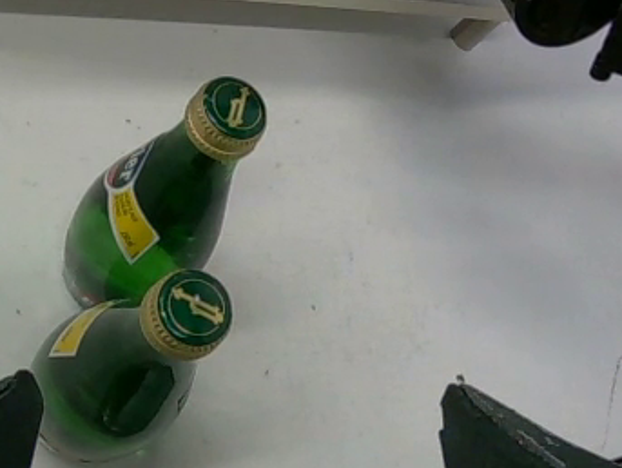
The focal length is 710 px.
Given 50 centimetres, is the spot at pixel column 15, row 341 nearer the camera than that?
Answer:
Yes
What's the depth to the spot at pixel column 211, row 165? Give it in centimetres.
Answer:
27.5 centimetres, roughly.
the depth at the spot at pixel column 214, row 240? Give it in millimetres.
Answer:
Maybe 333 millimetres.
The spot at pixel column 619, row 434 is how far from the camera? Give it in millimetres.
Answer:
I'd say 556 millimetres.
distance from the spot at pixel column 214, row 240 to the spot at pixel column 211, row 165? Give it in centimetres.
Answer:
6.6 centimetres or so.
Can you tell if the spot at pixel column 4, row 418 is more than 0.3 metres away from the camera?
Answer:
No
